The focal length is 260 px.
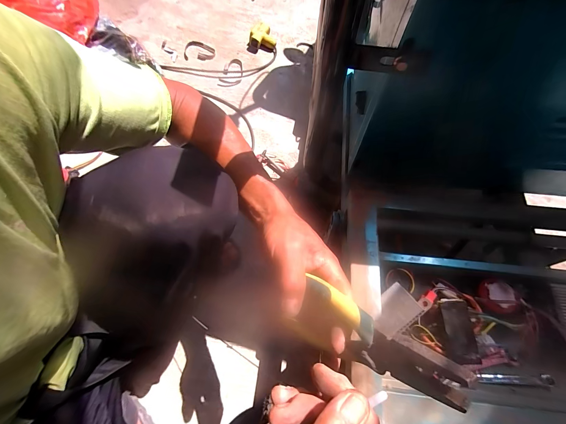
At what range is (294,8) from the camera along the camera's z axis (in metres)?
1.046

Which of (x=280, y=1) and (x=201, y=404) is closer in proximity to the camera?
(x=201, y=404)

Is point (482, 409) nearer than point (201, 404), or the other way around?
point (482, 409)

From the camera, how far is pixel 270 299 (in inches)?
26.23

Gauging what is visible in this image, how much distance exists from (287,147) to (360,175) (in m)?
0.336

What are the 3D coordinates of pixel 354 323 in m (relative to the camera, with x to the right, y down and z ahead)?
(0.059, 0.092, 0.216)

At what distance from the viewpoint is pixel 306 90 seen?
0.907 meters

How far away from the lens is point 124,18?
889 mm

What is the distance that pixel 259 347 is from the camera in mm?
634

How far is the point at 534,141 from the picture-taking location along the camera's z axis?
37.4 cm

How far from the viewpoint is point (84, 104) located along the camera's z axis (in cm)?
23.7

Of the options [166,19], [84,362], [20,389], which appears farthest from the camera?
[166,19]

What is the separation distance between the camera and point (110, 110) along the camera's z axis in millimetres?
252

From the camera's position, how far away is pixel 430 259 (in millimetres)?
403

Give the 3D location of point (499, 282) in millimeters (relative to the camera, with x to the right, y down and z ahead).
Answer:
(332, 108, 403)

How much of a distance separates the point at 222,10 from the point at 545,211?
1127mm

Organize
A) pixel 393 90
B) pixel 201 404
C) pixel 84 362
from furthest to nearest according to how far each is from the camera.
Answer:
1. pixel 201 404
2. pixel 393 90
3. pixel 84 362

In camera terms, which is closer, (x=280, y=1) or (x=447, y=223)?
(x=447, y=223)

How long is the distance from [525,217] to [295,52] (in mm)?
877

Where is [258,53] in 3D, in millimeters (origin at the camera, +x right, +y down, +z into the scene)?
(-88, -563, 931)

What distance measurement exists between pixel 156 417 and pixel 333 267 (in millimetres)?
562

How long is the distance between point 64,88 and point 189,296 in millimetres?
516

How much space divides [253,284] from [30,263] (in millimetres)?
489
